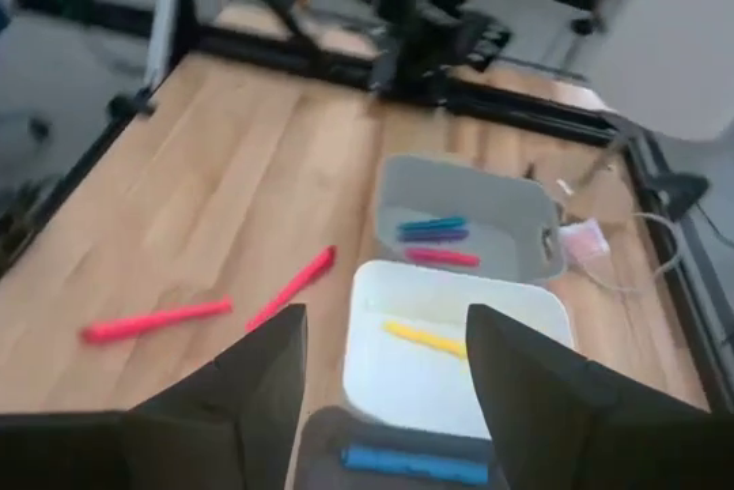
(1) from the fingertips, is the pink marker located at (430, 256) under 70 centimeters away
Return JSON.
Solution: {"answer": true}
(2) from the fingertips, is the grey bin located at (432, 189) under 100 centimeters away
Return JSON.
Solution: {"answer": true}
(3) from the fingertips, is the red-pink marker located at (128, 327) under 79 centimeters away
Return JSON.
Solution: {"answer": true}
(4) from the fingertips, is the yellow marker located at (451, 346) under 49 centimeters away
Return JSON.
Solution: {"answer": true}
